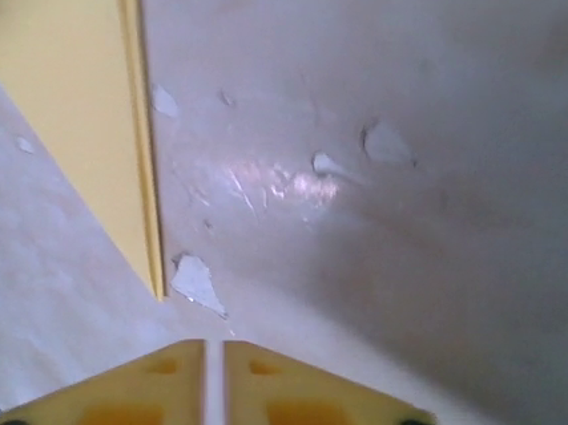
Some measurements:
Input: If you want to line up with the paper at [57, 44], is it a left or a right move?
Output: left
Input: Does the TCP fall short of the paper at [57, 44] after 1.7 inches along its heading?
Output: yes
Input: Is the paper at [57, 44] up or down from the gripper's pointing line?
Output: up
